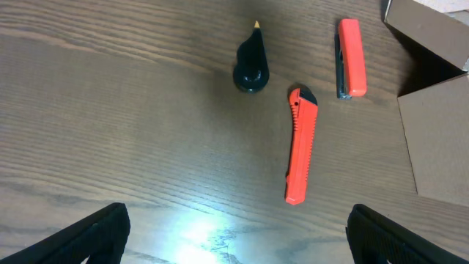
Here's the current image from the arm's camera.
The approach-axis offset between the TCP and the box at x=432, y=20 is 0.214 m.
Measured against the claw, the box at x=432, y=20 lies right.
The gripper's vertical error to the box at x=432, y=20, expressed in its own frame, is 0.068 m up.
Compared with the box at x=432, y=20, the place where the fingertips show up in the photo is lower.
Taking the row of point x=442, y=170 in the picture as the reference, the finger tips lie below it.
